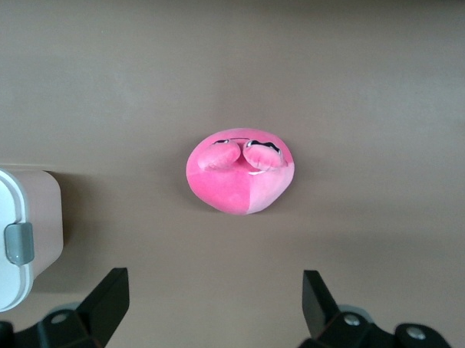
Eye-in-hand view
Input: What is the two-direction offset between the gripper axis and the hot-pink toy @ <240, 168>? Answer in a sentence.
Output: Move 0.017 m to the right and 0.031 m up.
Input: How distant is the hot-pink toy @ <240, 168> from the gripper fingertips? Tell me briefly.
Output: Estimated at 0.271 m.
